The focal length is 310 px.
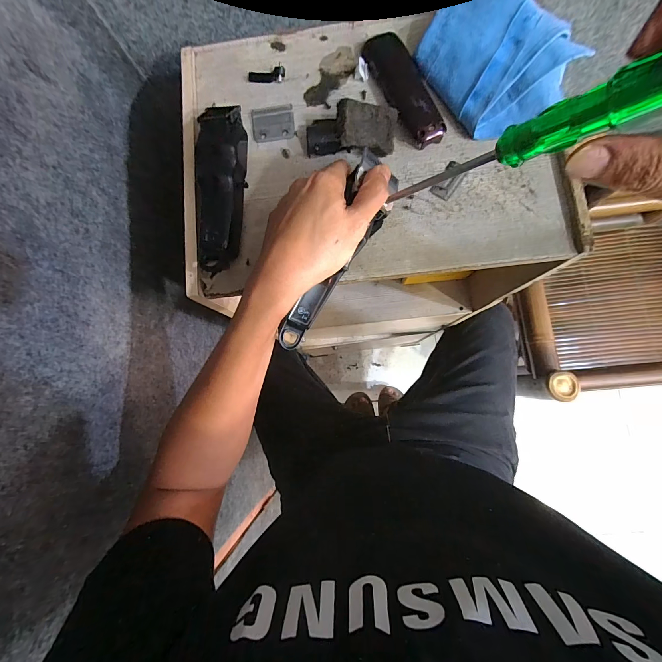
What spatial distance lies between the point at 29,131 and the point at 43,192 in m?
0.060

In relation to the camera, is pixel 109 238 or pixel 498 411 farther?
pixel 498 411

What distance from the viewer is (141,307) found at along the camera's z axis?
0.459 m

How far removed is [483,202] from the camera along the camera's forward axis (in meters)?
0.319

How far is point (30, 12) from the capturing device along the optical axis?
0.337 meters

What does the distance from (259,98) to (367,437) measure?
51.0 cm

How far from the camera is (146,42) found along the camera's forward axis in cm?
39.2

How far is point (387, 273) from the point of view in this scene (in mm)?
319

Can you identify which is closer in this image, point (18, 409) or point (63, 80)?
point (18, 409)

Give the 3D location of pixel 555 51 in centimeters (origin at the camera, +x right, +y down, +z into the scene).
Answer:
(20.7, -25.7, 28.9)

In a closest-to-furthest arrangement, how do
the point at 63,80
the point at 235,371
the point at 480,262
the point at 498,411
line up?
the point at 235,371 → the point at 480,262 → the point at 63,80 → the point at 498,411

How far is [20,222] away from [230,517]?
62.5cm

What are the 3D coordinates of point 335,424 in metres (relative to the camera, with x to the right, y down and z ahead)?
(0.008, 0.176, 0.590)

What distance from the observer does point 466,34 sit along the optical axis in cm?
30.6

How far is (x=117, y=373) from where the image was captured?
400mm

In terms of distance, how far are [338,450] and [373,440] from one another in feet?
0.206

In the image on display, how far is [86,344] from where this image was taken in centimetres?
35.8

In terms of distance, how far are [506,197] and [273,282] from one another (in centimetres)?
25.3

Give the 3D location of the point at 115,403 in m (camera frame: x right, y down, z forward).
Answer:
(-0.267, 0.090, 0.391)

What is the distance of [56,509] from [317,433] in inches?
14.50

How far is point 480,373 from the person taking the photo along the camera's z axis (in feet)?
2.020

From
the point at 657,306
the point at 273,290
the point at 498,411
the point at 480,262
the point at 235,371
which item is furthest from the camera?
the point at 657,306

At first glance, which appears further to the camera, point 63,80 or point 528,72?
point 63,80
